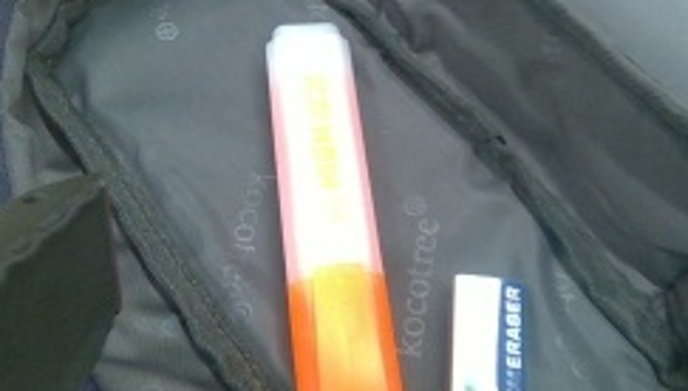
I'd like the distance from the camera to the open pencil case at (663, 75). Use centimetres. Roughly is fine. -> 16 centimetres
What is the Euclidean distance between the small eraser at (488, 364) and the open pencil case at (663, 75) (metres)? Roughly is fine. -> 0.09 metres
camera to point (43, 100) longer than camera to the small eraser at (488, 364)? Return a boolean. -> True
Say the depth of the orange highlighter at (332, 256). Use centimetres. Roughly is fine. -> 15 centimetres
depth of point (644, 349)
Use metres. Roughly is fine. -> 0.16 metres
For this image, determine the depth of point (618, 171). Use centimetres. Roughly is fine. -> 17 centimetres
